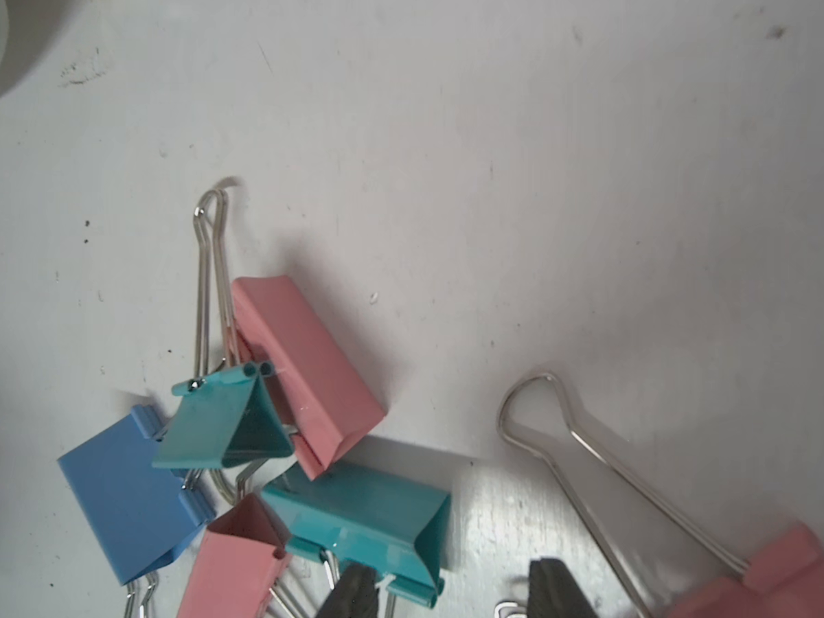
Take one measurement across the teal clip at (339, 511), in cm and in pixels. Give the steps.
Real size ≈ 5.0 cm
Opposite edges: (266, 484), (444, 552)
Apparent size = √((444 - 266)² + (552 - 484)²) = 191 px
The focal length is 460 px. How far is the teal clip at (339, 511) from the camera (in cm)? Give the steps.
Depth = focal length · real size / apparent size = 460 · 5.0 / 191 = 12.0 cm
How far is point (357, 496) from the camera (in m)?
0.118
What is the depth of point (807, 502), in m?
0.084
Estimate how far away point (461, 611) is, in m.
0.121
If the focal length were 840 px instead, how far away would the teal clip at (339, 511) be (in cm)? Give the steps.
Depth = focal length · real size / apparent size = 840 · 5.0 / 191 = 22.0 cm
